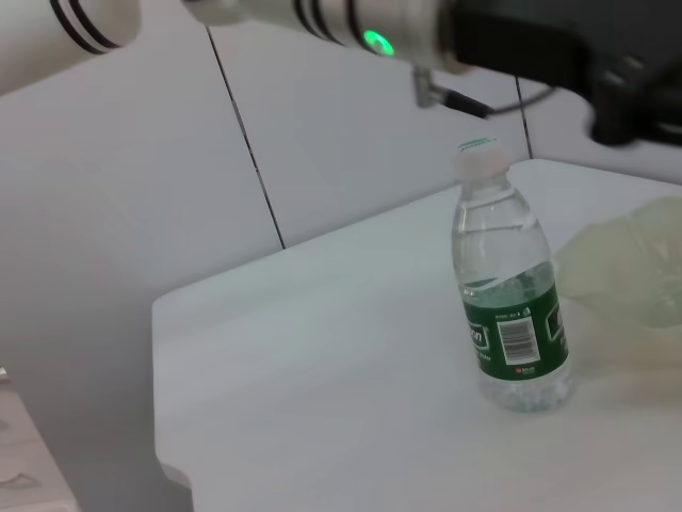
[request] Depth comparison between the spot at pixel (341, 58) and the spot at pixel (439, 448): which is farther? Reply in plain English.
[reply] The spot at pixel (341, 58) is more distant.
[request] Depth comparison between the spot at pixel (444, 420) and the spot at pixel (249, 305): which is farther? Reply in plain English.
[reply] The spot at pixel (249, 305) is more distant.
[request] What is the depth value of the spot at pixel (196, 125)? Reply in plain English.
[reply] It's about 858 millimetres away.
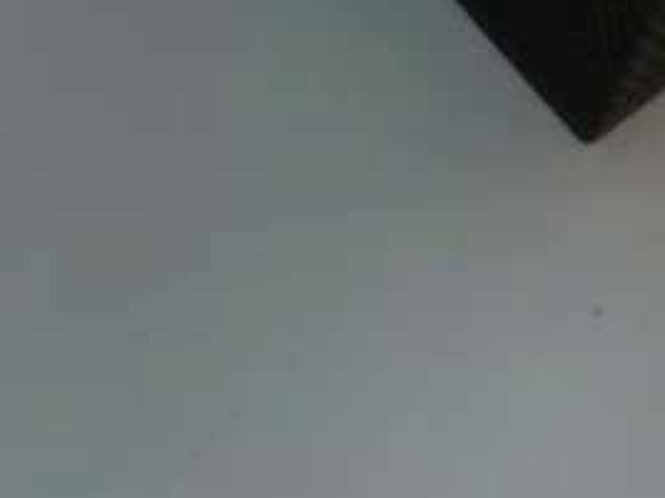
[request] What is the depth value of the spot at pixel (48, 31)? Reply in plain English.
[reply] It's about 233 millimetres away.
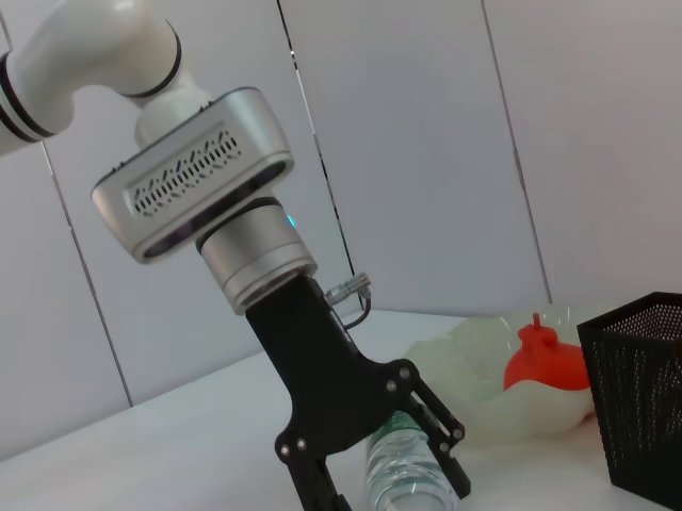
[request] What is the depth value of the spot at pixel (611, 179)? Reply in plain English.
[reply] It's about 667 millimetres away.
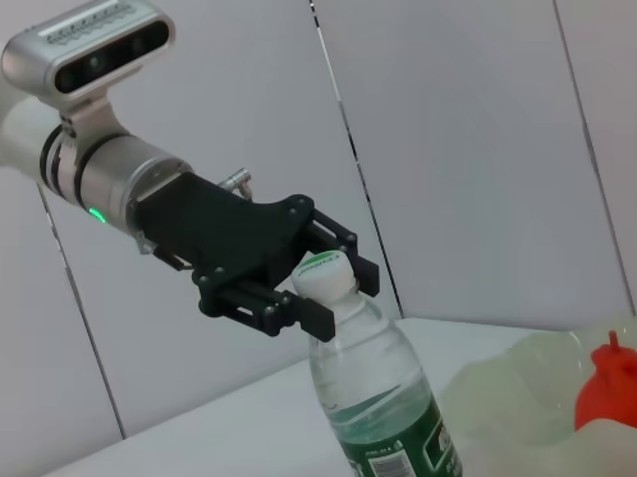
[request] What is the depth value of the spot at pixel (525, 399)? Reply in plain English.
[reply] It's about 612 millimetres away.
